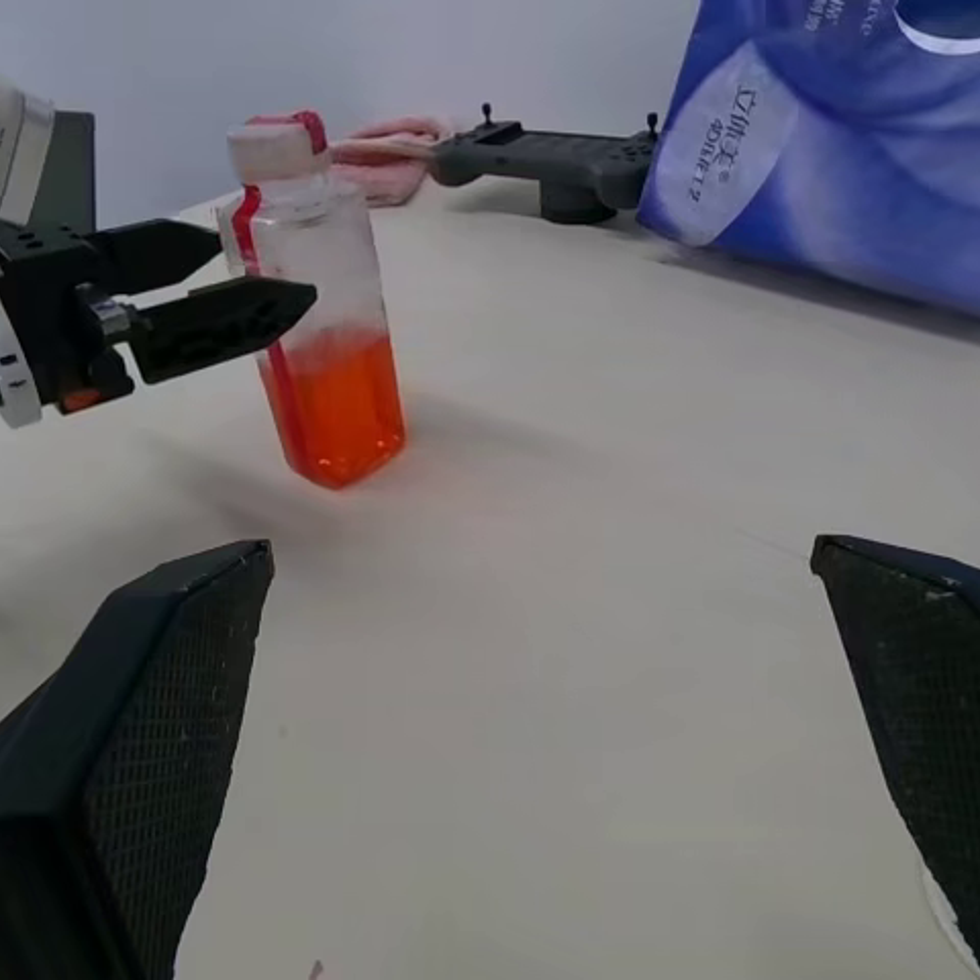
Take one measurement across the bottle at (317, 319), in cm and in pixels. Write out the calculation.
Real size: about 16.2 cm
Edges: (277, 116), (351, 485)
Size in the image = sqrt((351 - 277)^2 + (485 - 116)^2) = 376 px
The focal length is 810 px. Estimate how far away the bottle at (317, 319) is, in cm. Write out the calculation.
Depth = focal length * real size / size in the image = 810 * 16.2 / 376 = 34.9 cm
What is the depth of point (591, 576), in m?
0.316
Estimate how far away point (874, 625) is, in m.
0.089
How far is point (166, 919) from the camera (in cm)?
6.9
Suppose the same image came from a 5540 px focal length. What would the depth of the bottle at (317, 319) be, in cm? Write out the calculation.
Depth = focal length * real size / size in the image = 5540 * 16.2 / 376 = 238.7 cm
